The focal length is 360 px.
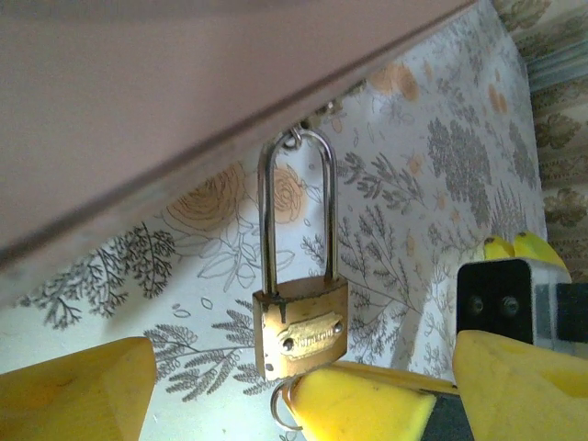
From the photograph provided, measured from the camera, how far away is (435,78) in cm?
32.2

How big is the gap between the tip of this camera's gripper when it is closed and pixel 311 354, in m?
0.02

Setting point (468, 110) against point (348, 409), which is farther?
point (468, 110)

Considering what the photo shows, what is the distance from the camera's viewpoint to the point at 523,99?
1.897ft

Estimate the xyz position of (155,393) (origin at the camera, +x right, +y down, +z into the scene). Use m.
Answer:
(-0.046, 0.056, 0.116)

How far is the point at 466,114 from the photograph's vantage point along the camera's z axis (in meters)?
0.37

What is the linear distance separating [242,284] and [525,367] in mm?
102

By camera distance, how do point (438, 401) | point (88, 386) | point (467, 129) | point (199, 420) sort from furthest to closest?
point (467, 129) → point (199, 420) → point (438, 401) → point (88, 386)

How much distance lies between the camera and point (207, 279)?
135 mm

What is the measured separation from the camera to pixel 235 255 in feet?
0.48

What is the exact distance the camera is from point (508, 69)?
0.53m

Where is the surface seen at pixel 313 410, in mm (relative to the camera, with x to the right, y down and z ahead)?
(5, 60, 113)

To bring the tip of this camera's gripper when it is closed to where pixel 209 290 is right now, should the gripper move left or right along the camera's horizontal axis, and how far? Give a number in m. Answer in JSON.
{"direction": "left", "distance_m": 0.035}

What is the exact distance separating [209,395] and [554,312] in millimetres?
139

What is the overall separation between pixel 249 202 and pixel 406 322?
0.14m

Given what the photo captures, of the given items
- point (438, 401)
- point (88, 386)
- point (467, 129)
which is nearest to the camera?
point (88, 386)

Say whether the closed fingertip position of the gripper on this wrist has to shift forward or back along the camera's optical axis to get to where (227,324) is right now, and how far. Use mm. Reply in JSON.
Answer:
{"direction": "forward", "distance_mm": 45}

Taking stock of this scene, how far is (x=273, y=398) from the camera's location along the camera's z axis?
0.487ft

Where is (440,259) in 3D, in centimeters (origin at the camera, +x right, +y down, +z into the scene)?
(11.2, 3.0, 27.9)

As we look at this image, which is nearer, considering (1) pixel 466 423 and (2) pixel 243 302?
(1) pixel 466 423

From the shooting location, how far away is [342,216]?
0.20m

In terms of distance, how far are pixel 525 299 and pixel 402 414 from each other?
0.08 metres

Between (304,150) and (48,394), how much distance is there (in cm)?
14.3

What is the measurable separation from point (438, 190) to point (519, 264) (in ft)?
0.49

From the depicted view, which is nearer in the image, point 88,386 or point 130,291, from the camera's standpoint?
point 88,386

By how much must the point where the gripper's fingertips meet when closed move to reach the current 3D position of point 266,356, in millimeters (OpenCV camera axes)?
(-11, 5, 10)

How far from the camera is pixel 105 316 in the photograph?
109mm
